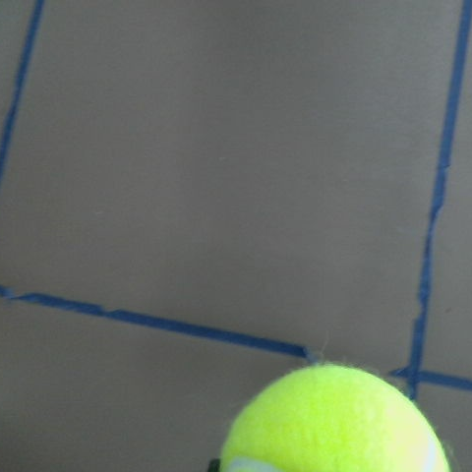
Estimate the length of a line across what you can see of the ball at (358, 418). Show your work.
Real size ≈ 6.2 cm
Edge pixels: (236, 418), (425, 418)
Size in the image = 425 - 236 = 189 px
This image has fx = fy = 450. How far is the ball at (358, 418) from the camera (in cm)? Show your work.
Distance from the camera = focal length · real size / size in the image = 450 · 6.2 / 189 = 14.8 cm
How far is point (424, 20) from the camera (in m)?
0.409
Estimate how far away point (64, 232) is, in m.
0.412
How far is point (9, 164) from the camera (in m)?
0.424
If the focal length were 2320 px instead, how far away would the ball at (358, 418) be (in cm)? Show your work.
Distance from the camera = focal length · real size / size in the image = 2320 · 6.2 / 189 = 76.1 cm
